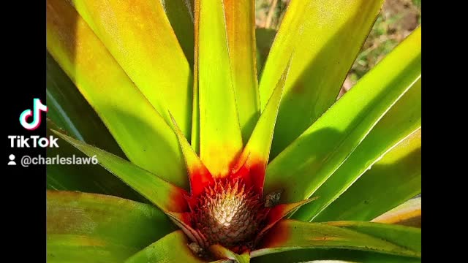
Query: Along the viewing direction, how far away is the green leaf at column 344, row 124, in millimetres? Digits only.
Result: 630
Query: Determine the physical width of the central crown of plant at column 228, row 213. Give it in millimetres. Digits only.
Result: 60
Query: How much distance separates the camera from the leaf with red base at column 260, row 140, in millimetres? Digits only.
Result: 631
